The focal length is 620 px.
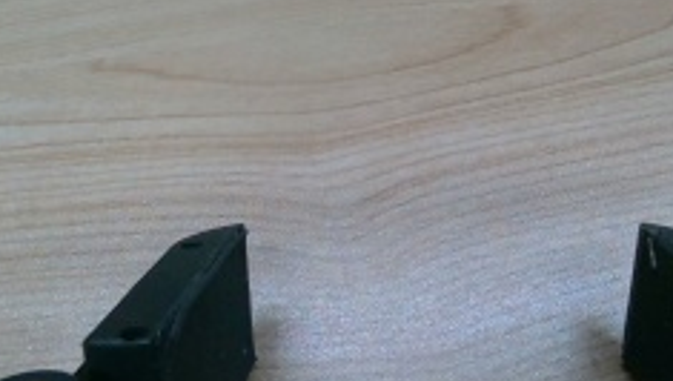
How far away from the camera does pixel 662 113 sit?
0.422 feet

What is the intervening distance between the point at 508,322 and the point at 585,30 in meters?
0.076

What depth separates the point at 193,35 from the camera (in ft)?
0.482

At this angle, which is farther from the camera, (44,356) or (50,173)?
(50,173)

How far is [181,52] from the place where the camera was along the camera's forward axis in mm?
144

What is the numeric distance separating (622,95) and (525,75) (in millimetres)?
21

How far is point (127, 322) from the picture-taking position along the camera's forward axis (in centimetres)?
6.6

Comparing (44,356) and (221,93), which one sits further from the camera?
(221,93)

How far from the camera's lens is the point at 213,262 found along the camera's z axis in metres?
0.079

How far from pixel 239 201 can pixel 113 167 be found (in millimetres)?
27

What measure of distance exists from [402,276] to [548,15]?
0.076m

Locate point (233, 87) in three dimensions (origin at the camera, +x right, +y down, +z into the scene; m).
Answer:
(-0.022, -0.022, 0.138)

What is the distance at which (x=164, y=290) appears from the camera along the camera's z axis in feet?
0.236

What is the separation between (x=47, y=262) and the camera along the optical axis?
0.117 metres

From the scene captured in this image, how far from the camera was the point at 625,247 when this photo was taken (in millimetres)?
112

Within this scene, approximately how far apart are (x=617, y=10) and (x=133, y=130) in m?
0.114

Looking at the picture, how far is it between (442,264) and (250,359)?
0.038 m

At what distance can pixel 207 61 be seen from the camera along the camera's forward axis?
0.467ft

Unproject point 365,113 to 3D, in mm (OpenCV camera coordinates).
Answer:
(6, -16, 132)

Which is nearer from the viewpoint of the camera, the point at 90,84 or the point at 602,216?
the point at 602,216

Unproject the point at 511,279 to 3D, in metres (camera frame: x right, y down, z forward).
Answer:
(0.032, 0.016, 0.110)
